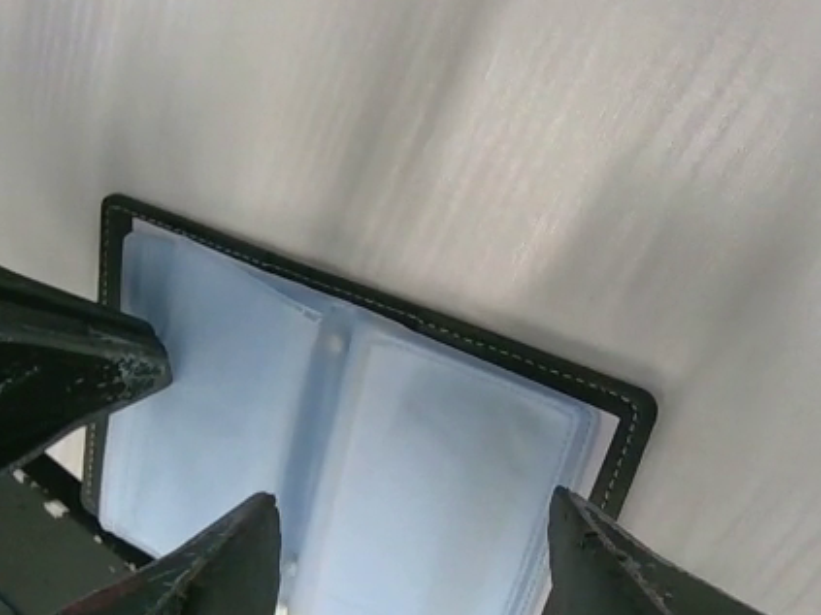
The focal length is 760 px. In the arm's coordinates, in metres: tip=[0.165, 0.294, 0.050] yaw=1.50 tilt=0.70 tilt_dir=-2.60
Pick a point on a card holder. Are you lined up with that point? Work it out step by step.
Card holder: pixel (398, 425)
Spot straight below the gripper: (479, 450)
Error right in the picture ≈ -0.021 m
Error up in the picture ≈ 0.003 m
Picture right, in the arm's axes = (cos(yaw), sin(yaw)) = (cos(1.50), sin(1.50)) = (0.071, 0.997)
Picture up, in the arm's axes = (-sin(yaw), cos(yaw)) = (-0.997, 0.071)
Move = error right * picture right + error up * picture up = -0.021 * (0.071, 0.997) + 0.003 * (-0.997, 0.071) = (-0.004, -0.021) m
Target = tip + move = (0.165, 0.294) + (-0.004, -0.021) = (0.161, 0.273) m
Distance to move = sqrt((-0.004)^2 + (-0.021)^2) = 0.021 m
Lined up (within 0.02 m)? 0.021 >= 0.02, so no
